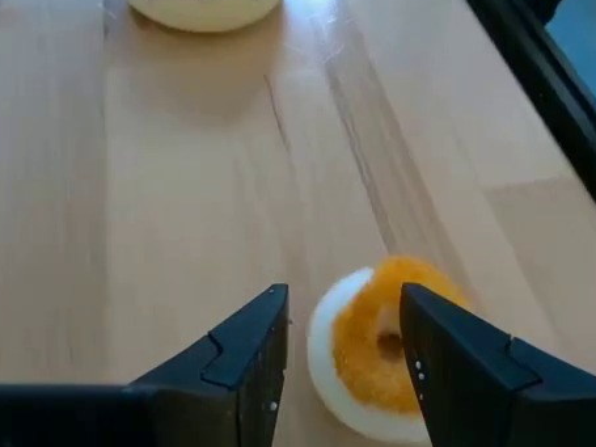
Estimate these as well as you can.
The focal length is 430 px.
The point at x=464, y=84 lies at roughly 20 cm from the camera.
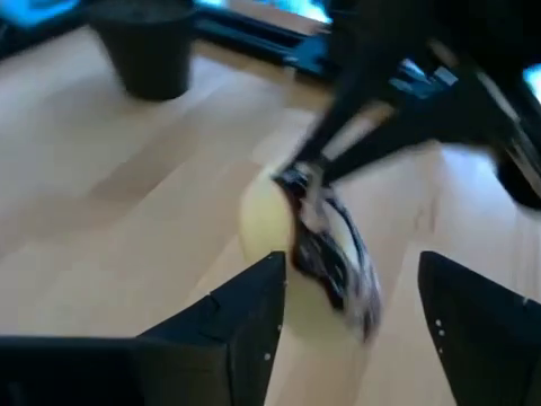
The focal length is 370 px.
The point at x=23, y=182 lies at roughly 36 cm from the camera.
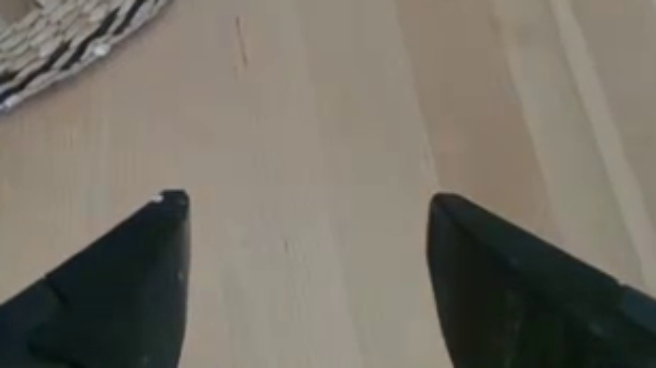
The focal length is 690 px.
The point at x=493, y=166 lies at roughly 30 cm from the camera.
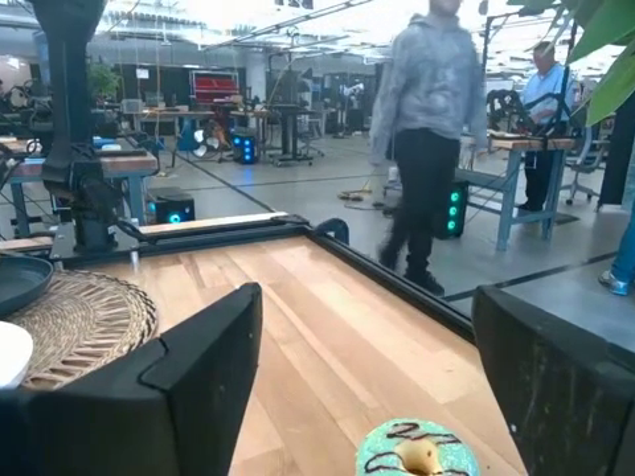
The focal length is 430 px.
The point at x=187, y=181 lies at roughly 488 cm from the camera.
